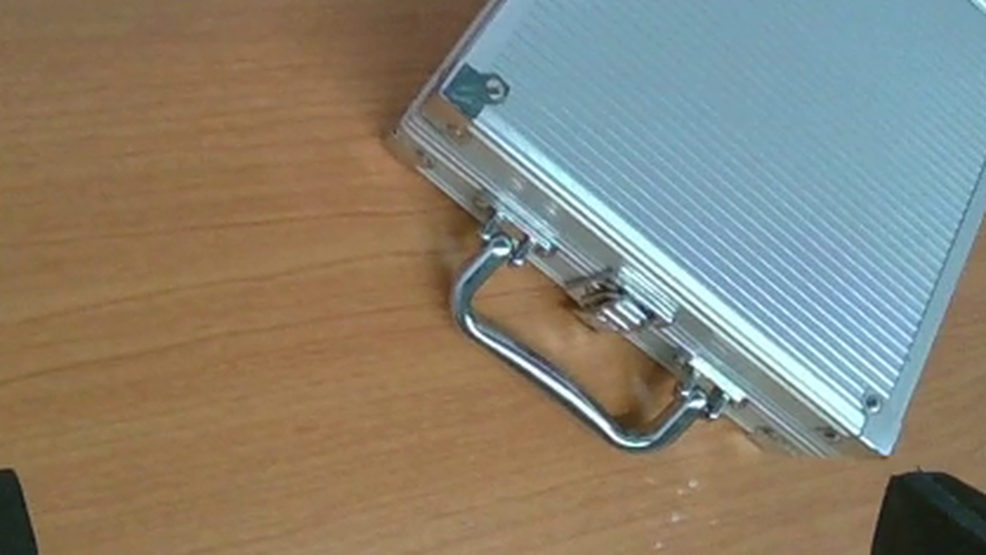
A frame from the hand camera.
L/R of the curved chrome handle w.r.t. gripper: right
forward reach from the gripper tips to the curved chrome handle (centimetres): 20
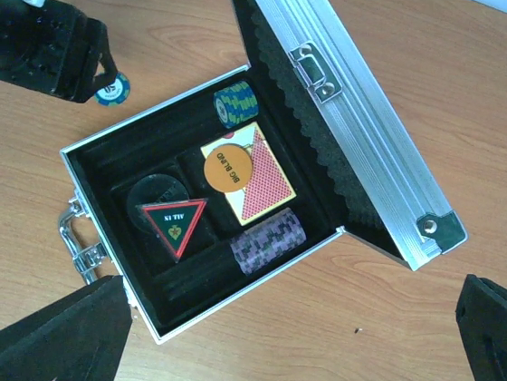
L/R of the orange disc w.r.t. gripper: left
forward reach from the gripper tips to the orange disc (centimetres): 25
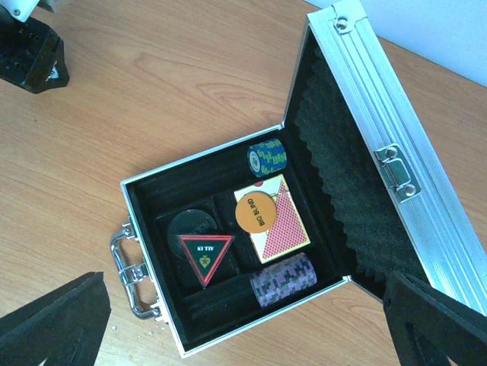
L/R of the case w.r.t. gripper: right
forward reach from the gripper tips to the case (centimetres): 12
